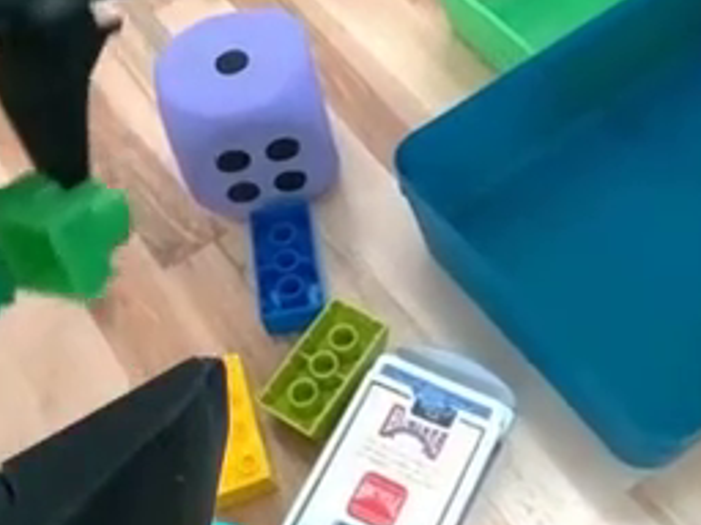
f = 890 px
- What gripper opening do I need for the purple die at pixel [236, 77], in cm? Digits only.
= 7.7
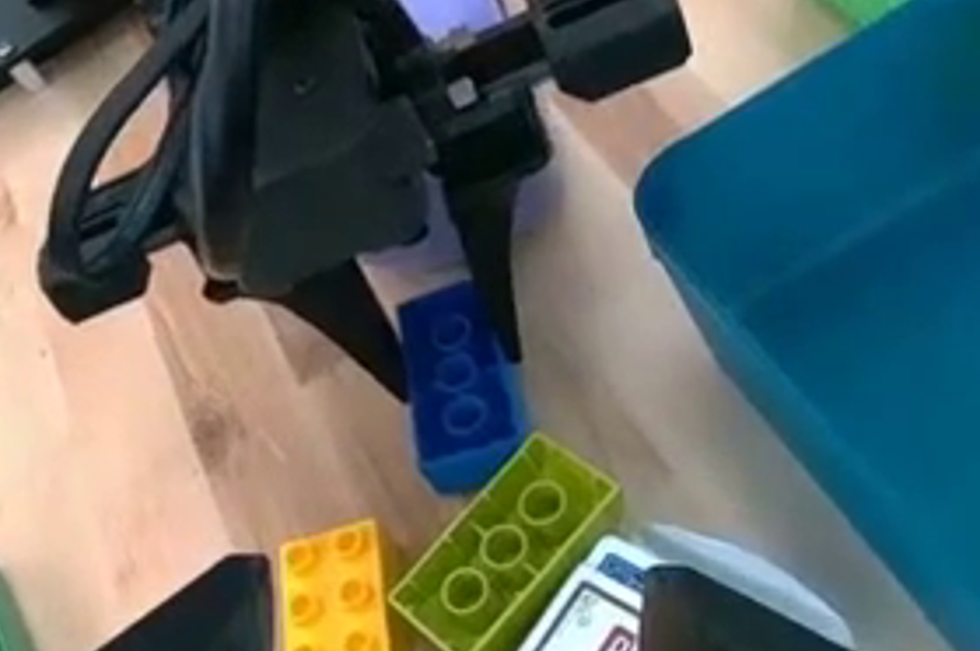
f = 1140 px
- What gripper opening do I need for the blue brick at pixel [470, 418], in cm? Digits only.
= 3.4
